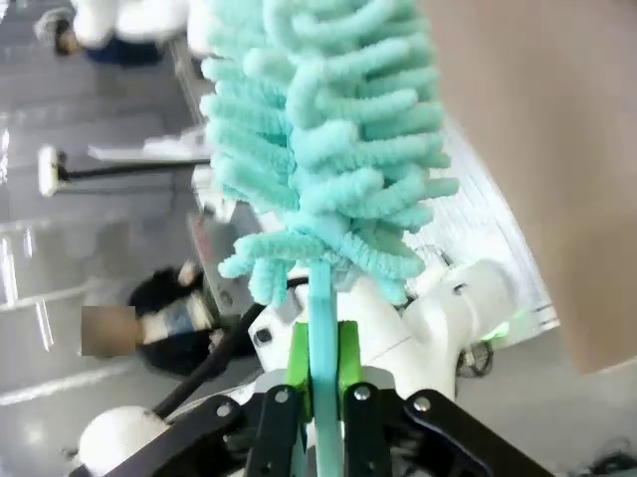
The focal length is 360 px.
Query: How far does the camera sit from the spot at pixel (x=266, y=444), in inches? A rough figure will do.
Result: roughly 3 inches
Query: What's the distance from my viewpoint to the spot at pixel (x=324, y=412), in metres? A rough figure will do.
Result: roughly 0.12 metres
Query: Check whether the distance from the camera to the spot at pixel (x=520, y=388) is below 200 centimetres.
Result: yep
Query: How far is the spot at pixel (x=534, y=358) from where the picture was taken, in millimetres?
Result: roughly 1236 millimetres
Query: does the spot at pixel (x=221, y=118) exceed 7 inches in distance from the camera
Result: nope
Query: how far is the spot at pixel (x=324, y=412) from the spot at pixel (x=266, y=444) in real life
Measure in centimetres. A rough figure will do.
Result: roughly 4 centimetres
